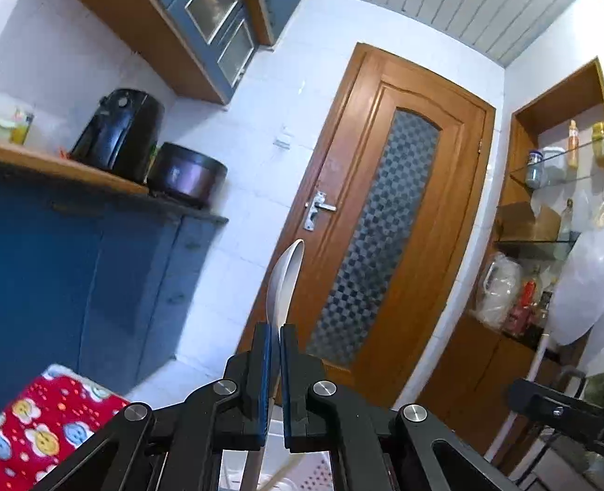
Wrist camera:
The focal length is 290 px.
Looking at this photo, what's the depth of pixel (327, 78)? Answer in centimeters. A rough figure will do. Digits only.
129
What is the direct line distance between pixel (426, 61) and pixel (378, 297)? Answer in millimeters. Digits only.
1322
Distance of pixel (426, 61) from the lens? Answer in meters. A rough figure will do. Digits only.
1.28
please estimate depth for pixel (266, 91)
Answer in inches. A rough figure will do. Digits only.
51
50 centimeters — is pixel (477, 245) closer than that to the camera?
No.
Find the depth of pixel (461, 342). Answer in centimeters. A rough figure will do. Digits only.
106
